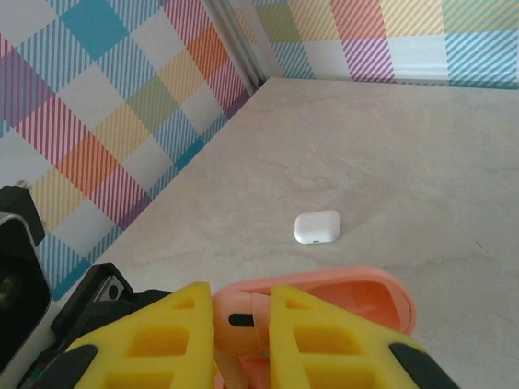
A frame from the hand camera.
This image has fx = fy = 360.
* **the small white case maximum length (cm):** 6
* **the small white case grasp width (cm):** 4
* **the small white case depth value (cm):** 46
